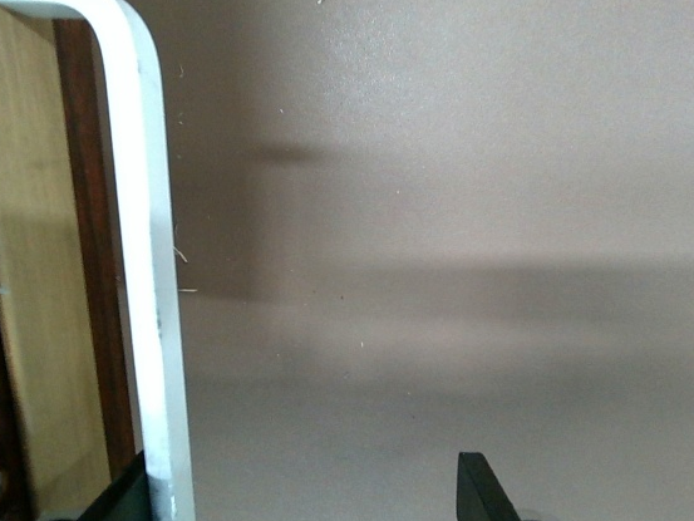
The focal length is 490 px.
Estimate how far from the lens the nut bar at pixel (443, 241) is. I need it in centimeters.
I can't find the nut bar in this picture.
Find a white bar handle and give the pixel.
(148, 286)
